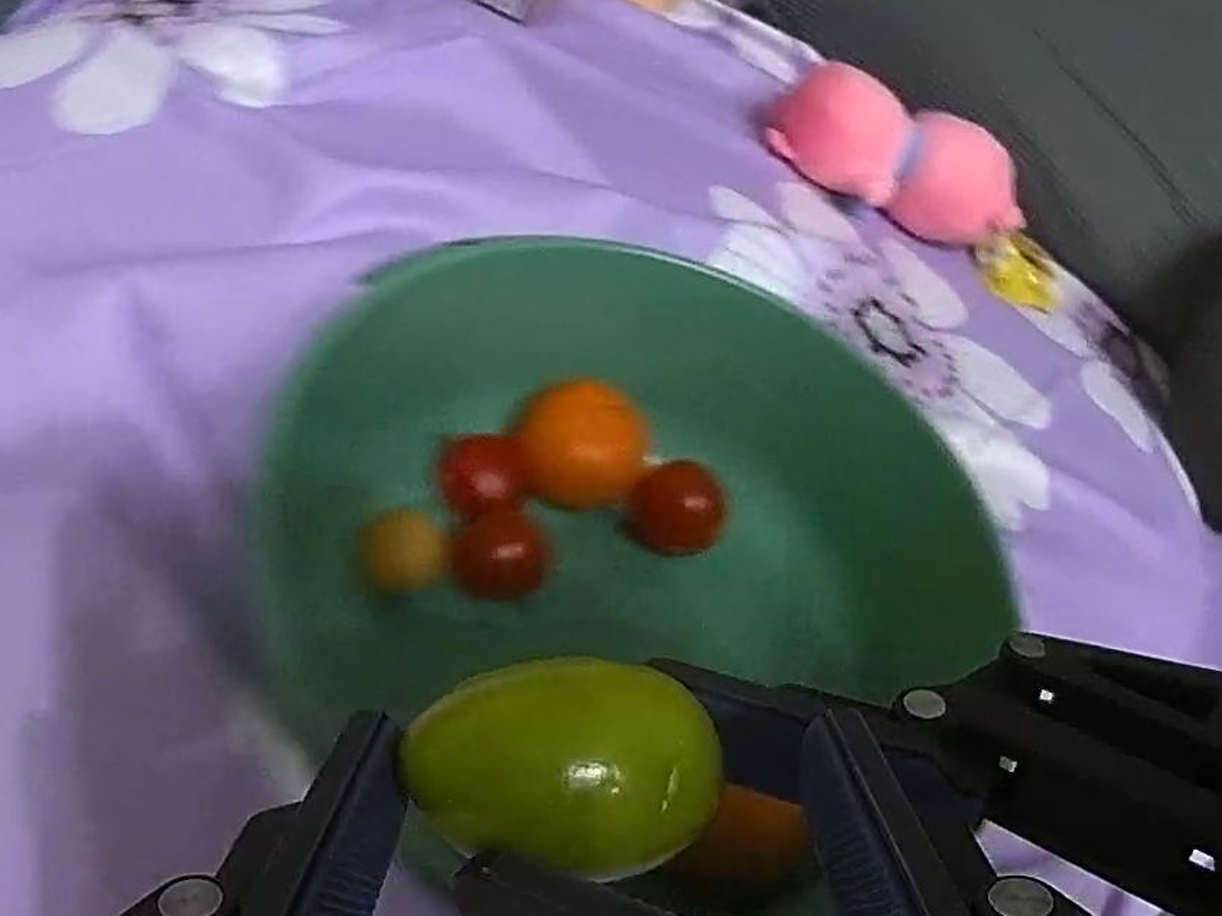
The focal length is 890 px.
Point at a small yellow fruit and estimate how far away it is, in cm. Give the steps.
Position in the image: (398, 547)
Opposite edges: (357, 551), (447, 551)
Apparent size = 447 - 357 = 90 px
True size ≈ 2.6 cm
Distance = focal length * true size / apparent size = 890 * 2.6 / 90 = 25.7 cm
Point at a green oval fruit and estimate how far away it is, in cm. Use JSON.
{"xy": [557, 763], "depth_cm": 10.8}
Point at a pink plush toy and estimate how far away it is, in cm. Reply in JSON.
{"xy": [890, 160], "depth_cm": 52.2}
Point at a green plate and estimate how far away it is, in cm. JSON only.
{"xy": [759, 377], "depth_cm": 29.2}
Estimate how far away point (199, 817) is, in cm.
18.0
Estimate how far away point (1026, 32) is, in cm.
58.7
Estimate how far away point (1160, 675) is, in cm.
12.9
